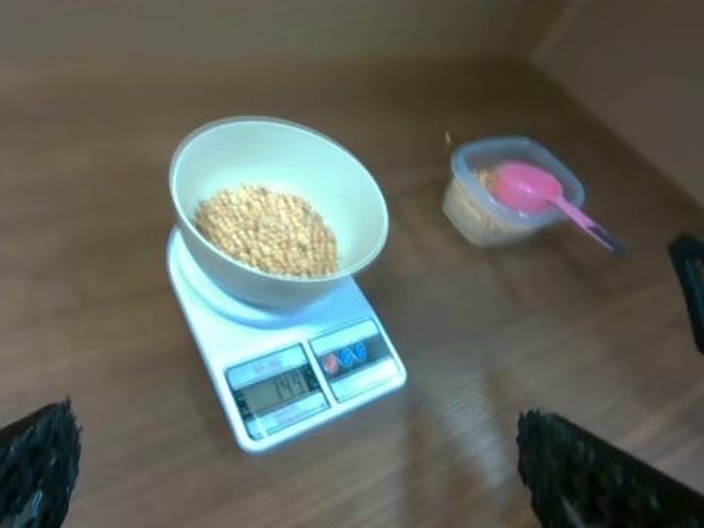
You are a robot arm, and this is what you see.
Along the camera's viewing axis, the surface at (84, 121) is 47.2 centimetres out.
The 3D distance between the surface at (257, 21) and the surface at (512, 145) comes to 36.4 centimetres.
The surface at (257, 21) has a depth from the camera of 61.6 centimetres.
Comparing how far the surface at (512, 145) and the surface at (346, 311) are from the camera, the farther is the surface at (512, 145).
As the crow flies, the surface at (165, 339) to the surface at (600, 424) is 40.2 centimetres.
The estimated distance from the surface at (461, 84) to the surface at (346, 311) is 56.9 centimetres.
